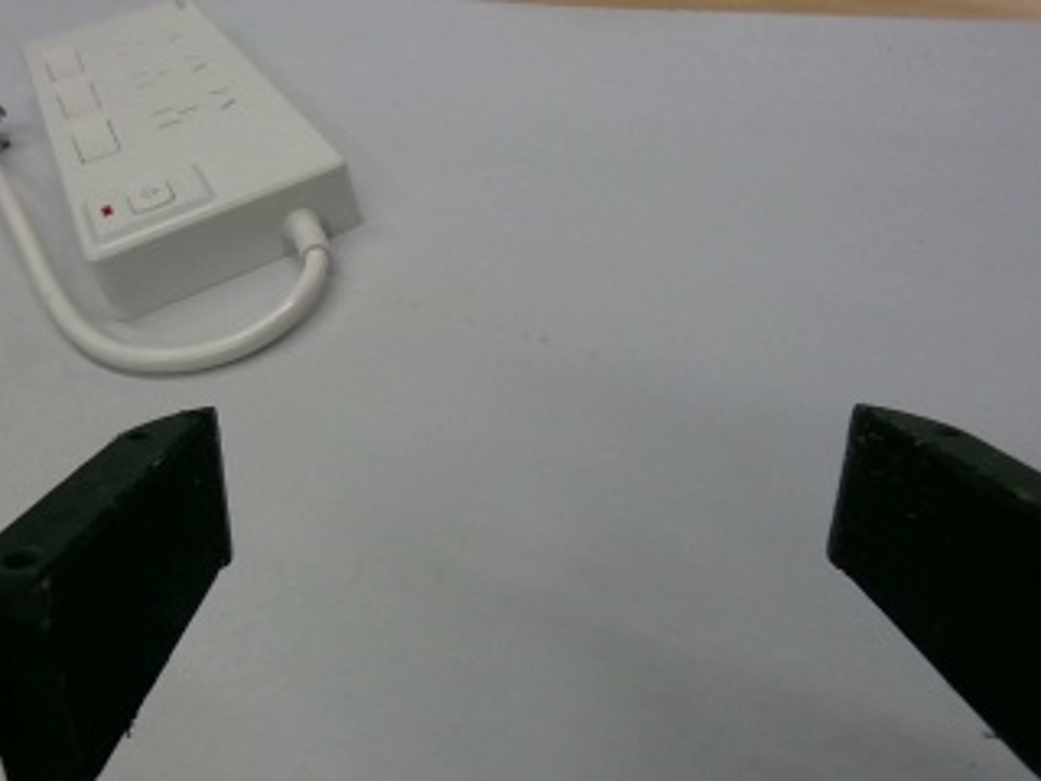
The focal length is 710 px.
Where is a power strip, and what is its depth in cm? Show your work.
Position in the image: (193, 154)
Endpoints: (65, 184), (299, 115)
Size in the image = sqrt((299 - 65)**2 + (184 - 115)**2) = 244 px
Actual size ~ 8.3 cm
Depth = focal length * actual size / size in the image = 710 * 8.3 / 244 = 24.2 cm
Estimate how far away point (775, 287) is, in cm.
19.9
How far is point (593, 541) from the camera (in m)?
0.15
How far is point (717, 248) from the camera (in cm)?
21.4
